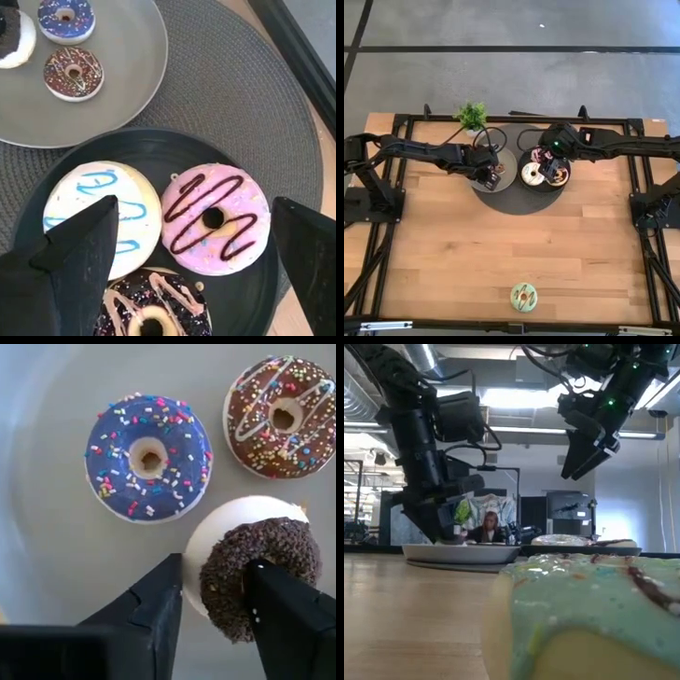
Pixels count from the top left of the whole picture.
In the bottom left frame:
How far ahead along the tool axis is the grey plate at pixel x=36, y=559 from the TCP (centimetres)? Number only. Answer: 1.4
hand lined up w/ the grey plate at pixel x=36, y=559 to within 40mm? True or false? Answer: false
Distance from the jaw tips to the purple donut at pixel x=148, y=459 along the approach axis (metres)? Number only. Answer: 0.025
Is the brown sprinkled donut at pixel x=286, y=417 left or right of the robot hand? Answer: right
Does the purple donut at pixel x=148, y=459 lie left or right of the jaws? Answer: left
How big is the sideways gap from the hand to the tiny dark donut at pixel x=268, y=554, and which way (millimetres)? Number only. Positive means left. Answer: -18
